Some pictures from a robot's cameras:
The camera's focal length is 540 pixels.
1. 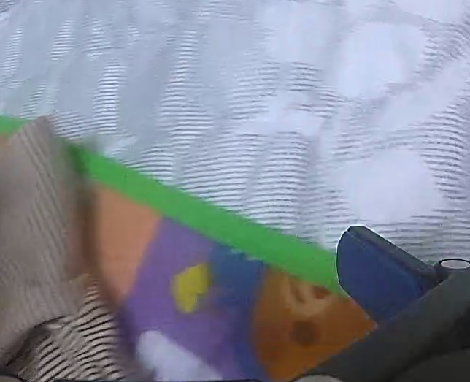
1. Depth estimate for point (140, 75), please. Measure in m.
0.317m
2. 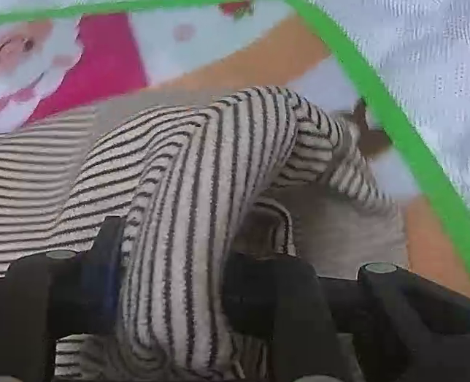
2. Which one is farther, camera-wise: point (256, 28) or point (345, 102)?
point (256, 28)
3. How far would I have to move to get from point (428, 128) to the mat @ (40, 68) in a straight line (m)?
0.259m
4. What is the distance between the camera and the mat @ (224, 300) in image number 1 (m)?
0.234m
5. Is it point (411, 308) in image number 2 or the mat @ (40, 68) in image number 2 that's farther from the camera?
the mat @ (40, 68) in image number 2
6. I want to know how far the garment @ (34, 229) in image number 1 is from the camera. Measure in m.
0.281m
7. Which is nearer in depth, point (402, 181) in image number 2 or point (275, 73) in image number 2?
point (402, 181) in image number 2
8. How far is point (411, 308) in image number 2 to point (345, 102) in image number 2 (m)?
0.199m
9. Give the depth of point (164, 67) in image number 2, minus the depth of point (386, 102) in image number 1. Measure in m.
0.098m
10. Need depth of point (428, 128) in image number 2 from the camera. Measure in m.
0.259m
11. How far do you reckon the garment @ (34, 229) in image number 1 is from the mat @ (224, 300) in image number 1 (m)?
0.117m
